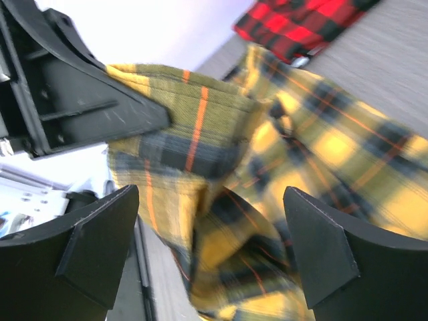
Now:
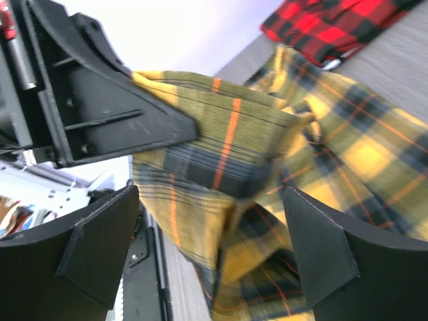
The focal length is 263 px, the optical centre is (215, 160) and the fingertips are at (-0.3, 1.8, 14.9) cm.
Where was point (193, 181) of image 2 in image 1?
[167, 166]
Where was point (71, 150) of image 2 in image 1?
[47, 139]
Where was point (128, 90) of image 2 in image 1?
[102, 82]
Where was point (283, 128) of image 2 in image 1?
[246, 113]
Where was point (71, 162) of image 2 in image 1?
[47, 151]
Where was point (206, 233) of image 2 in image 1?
[181, 214]
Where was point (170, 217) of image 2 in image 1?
[147, 201]
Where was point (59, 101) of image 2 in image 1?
[33, 93]
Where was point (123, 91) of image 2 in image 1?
[98, 83]
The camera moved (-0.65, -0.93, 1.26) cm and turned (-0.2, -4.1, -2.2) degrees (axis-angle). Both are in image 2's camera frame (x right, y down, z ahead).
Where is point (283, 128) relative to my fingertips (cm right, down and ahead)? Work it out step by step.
In image 1: (246, 113)
Lens distortion: small
Without the rotation = (246, 113) rotated by (0.2, 4.1, 2.2) degrees = (267, 113)
Shift in x = 267 − 283 = -16 px
Pixels from centre = 267 − 215 = 52 px
Depth = (focal length × move right − pixels from centre × move ahead) ÷ shift = (263 × (-0.65) − 52 × 1.26) ÷ (-16) = (-170.95 − 65.52) ÷ (-16) = -236.47 ÷ (-16) = 14.8 cm
Right of the camera = (x − centre x) × depth ÷ focal length = (283 − 215) × 14.8 ÷ 263 = 3.8 cm
Down from the camera = (y − centre y) × depth ÷ focal length = (128 − 160) × 14.8 ÷ 263 = -1.8 cm
Offset = (right, down, depth) − fingertips = (3.8, -1.8, 14.8) − (-0.3, 1.8, 14.9) = (4.1, -3.6, -0.1) cm
Would closing now pinch that exact spot? no
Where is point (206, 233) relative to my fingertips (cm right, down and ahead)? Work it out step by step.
In image 1: (181, 214)
Lens distortion: small, but the shift is too small to rely on once the turn is undone
Estimated depth ≈ 17.2 cm
Right of the camera = (x − centre x) × depth ÷ focal length = (206 − 215) × 17.2 ÷ 263 = -0.6 cm
Down from the camera = (y − centre y) × depth ÷ focal length = (233 − 160) × 17.2 ÷ 263 = 4.8 cm
Offset = (right, down, depth) − fingertips = (-0.6, 4.8, 17.2) − (-0.3, 1.8, 14.9) = (-0.3, 3.0, 2.3) cm
Would closing now pinch that exact spot? no
